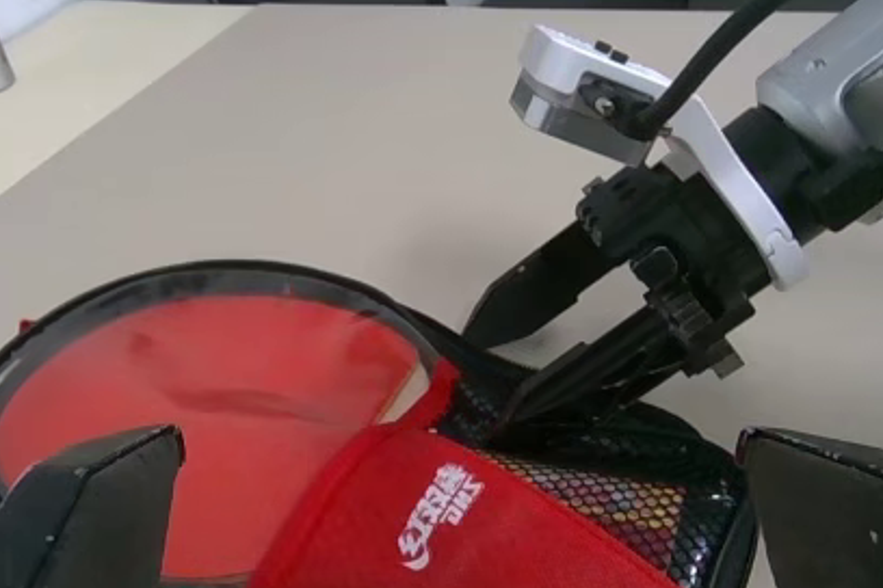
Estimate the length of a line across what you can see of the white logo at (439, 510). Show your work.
Actual size ~ 3.5 cm
Endpoints: (405, 565), (465, 470)
Size in the image = sqrt((465 - 405)**2 + (565 - 470)**2) = 112 px
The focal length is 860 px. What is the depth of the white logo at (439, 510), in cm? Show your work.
Depth = focal length * actual size / size in the image = 860 * 3.5 / 112 = 26.9 cm
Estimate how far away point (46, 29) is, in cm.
79.3
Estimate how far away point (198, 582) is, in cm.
26.8
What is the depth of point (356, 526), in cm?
26.5
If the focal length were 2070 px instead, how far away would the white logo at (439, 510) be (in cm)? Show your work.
Depth = focal length * actual size / size in the image = 2070 * 3.5 / 112 = 64.7 cm
